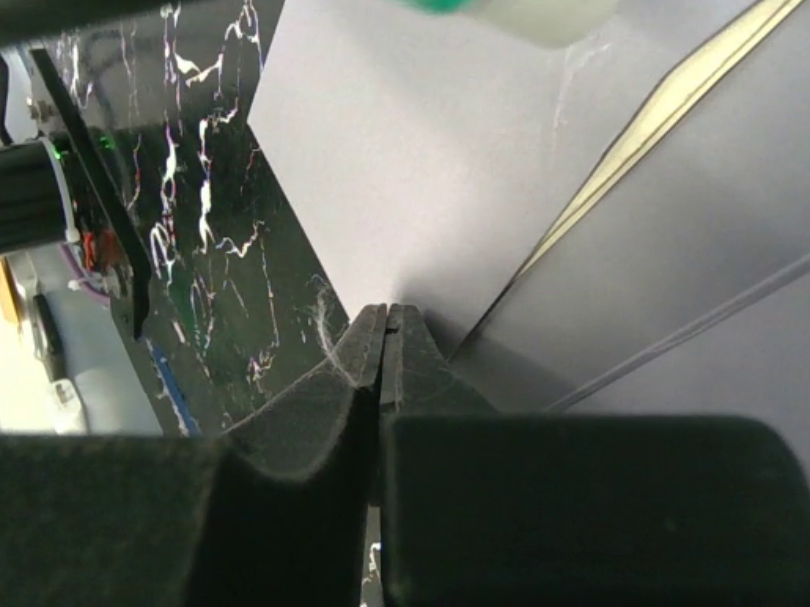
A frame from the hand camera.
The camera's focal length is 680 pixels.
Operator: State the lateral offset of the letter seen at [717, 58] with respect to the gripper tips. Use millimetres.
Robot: 43 millimeters right
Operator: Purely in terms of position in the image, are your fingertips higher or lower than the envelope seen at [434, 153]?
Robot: lower
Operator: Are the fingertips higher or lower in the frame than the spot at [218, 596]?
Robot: higher
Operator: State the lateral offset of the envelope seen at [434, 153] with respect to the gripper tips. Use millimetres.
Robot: 10 millimeters right
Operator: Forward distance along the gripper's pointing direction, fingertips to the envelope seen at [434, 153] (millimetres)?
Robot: 13 millimeters
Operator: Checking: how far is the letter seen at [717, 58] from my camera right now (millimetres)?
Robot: 81 millimeters
